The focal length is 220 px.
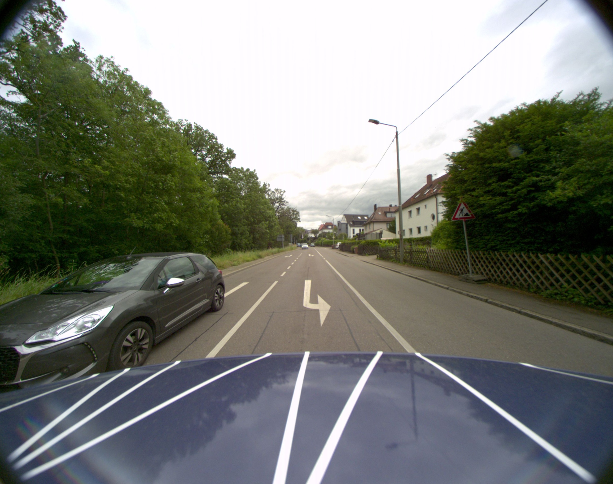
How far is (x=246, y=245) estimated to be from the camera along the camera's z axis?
3392 cm

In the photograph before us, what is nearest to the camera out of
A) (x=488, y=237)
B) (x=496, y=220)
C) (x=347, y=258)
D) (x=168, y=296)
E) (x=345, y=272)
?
(x=168, y=296)

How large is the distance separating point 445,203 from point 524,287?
13.2 ft

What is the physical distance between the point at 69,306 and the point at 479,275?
395 inches

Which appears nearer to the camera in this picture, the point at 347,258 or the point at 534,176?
the point at 534,176

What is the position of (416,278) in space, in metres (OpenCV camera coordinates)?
(4.66, 1.44, 9.20)

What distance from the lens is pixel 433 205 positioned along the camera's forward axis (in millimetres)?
27810

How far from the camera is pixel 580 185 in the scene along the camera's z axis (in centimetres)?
441

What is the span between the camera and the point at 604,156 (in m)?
4.12

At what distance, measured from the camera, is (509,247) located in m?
6.36

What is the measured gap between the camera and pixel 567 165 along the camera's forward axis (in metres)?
4.88

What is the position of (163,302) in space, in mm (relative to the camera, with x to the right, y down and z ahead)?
(-2197, 874, 3268)

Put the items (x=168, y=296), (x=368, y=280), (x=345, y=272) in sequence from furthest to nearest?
(x=345, y=272), (x=368, y=280), (x=168, y=296)

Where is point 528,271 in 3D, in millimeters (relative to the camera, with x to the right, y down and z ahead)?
(6187, 754, 6032)

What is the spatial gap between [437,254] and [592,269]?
202 inches

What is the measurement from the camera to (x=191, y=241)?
18821 mm

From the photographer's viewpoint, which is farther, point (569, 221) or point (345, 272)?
point (345, 272)

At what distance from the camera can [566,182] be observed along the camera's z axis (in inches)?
185

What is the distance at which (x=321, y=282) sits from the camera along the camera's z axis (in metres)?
8.90

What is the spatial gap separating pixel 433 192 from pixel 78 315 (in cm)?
3385

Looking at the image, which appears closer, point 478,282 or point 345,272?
point 478,282

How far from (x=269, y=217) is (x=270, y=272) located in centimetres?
2886

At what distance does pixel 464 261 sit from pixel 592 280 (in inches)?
150
